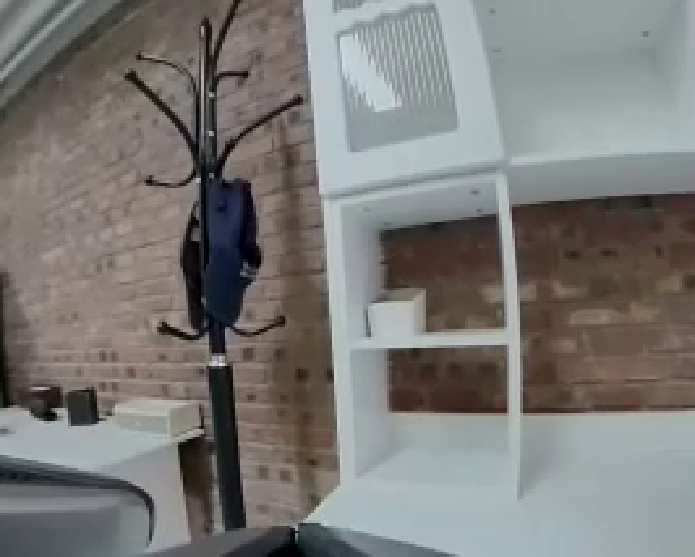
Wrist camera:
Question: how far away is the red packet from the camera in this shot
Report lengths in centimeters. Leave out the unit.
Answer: No red packet in view

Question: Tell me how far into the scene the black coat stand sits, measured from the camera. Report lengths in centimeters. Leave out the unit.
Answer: 73.4

